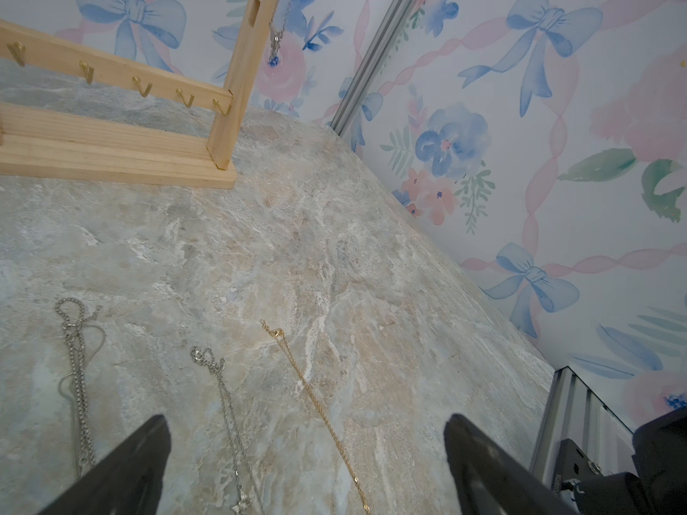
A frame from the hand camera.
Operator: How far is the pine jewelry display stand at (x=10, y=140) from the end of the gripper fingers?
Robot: Approximately 34.1 cm
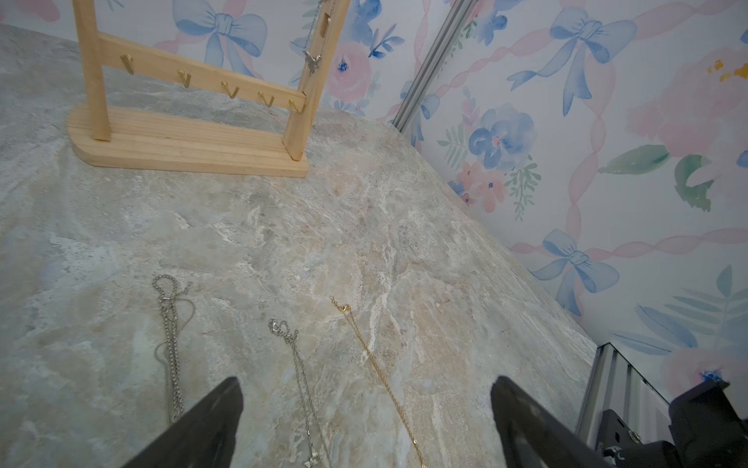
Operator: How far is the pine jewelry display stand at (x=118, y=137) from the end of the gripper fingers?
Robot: Approximately 34.1 cm
